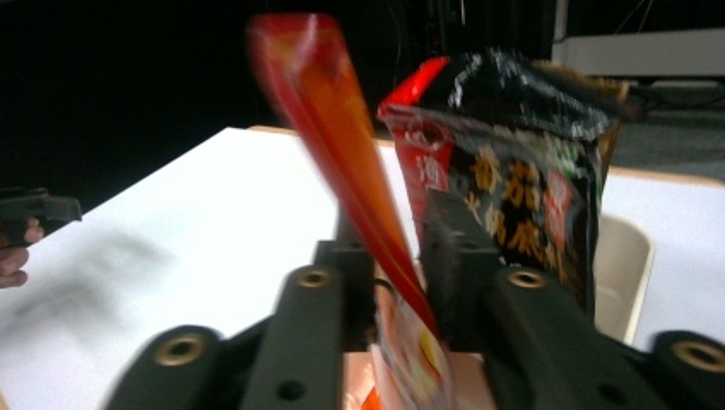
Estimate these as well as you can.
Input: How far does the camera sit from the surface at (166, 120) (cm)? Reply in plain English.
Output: Along the camera's viewing axis, the surface at (166, 120) is 133.1 centimeters out.
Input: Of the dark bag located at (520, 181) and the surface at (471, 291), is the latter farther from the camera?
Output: No
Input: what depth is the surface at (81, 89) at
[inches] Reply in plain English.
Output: The distance from the camera to the surface at (81, 89) is 43.4 inches.
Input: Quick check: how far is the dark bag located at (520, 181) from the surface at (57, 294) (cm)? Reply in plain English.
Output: The Euclidean distance from the dark bag located at (520, 181) to the surface at (57, 294) measures 54.4 centimeters.
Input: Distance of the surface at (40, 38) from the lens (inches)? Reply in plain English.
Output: The surface at (40, 38) sits 39.5 inches from the camera.
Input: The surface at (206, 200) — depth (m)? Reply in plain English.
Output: The distance from the camera to the surface at (206, 200) is 0.559 meters.
